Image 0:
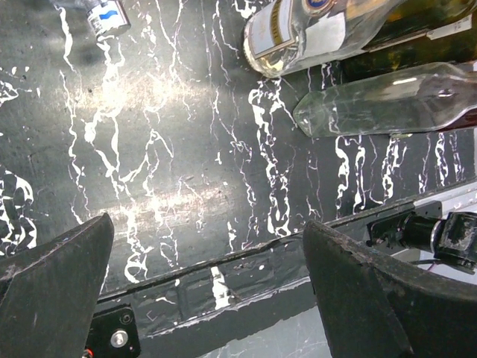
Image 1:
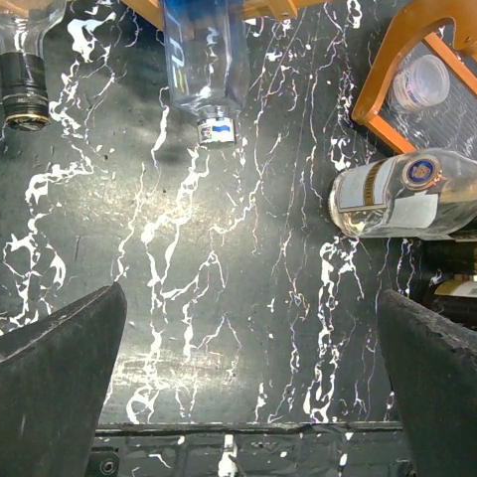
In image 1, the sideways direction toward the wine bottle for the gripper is right.
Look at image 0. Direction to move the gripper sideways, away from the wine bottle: left.
